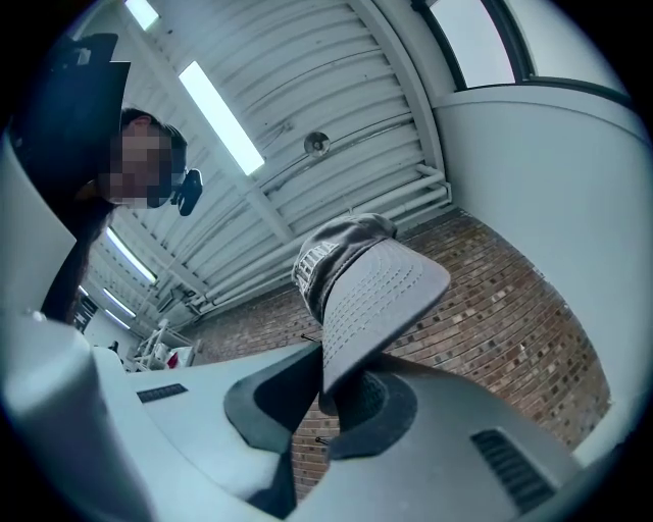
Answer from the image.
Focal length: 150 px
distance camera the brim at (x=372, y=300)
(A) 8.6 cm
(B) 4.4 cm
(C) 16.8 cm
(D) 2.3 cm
A

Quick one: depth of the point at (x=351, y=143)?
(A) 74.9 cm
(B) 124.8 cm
B

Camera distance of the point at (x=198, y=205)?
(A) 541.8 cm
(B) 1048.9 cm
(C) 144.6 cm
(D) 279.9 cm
C

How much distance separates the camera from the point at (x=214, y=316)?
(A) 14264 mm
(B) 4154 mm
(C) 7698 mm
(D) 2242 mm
D

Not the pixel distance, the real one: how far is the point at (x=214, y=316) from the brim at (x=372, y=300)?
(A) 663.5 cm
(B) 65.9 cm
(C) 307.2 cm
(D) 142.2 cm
C

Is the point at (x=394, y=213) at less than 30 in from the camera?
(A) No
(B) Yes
A

